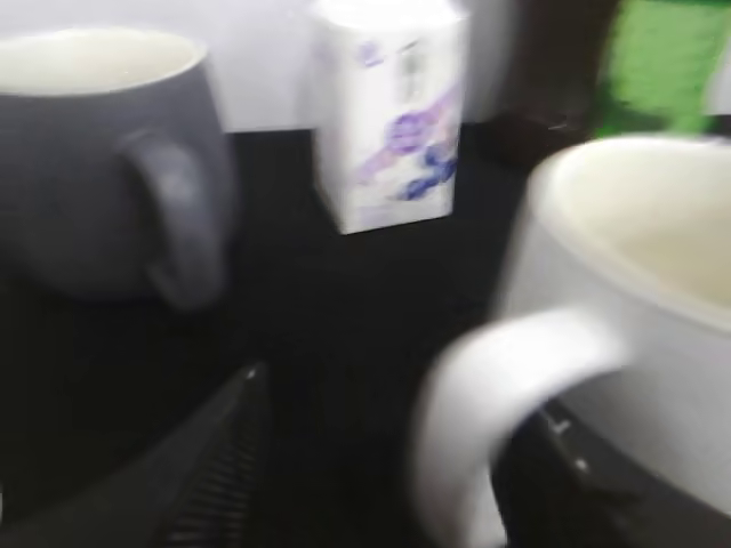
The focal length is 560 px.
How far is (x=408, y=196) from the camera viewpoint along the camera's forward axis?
25.7cm

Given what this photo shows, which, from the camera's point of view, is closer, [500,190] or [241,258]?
[241,258]

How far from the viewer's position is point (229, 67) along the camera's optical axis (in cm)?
32.8

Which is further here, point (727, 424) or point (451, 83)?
point (451, 83)

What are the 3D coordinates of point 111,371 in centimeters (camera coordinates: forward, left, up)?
(18.0, 8.1, -3.7)

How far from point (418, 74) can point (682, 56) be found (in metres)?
0.156

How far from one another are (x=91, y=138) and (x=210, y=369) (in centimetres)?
7.9

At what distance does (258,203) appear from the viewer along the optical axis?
0.275 meters

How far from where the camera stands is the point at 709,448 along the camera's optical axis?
92 mm

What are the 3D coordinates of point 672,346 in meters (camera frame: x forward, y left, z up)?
(0.091, -0.049, -0.015)

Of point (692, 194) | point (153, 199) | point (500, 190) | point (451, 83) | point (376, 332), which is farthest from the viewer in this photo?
point (500, 190)

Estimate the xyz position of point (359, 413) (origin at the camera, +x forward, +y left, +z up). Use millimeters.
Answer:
(170, 2, -48)

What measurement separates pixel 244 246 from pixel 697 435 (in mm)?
188

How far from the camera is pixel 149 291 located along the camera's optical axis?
203 mm

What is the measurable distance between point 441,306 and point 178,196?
0.343ft

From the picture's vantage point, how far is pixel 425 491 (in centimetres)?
10.6

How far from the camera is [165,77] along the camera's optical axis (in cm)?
18.0

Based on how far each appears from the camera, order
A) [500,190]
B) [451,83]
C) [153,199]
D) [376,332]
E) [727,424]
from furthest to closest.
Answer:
[500,190], [451,83], [376,332], [153,199], [727,424]

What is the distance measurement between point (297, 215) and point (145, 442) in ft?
0.437

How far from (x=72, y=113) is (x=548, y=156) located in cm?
23.5

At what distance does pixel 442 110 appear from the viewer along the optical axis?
0.239 meters

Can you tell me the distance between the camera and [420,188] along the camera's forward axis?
0.257 m

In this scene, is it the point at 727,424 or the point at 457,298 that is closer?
the point at 727,424
